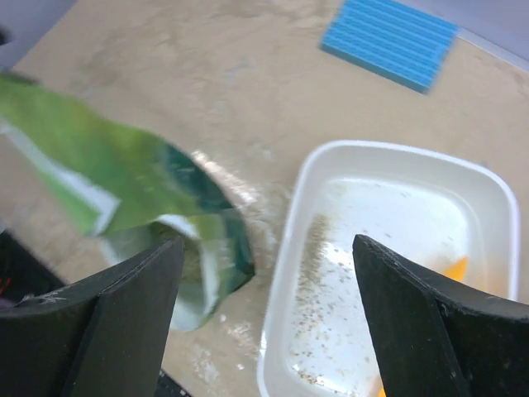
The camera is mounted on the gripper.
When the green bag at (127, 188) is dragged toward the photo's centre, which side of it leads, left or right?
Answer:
right
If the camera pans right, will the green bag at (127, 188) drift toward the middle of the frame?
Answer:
no
